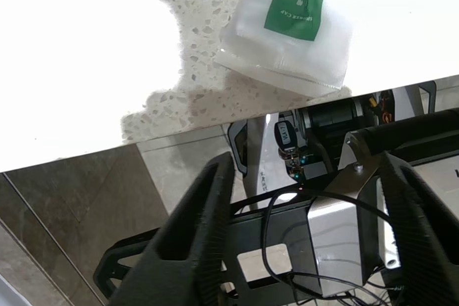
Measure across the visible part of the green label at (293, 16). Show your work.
Actual size ≈ 2.6 cm
Endpoints: (266, 13), (321, 20)
Apparent size = √((321 − 266)² + (20 − 13)²) = 55 px
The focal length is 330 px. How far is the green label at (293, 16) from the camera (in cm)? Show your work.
Depth = focal length × actual size / apparent size = 330 × 2.6 / 55 = 15.6 cm
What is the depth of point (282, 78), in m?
0.173
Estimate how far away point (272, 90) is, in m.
0.187
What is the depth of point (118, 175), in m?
0.937
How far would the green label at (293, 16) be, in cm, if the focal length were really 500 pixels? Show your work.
Depth = focal length × actual size / apparent size = 500 × 2.6 / 55 = 23.6 cm
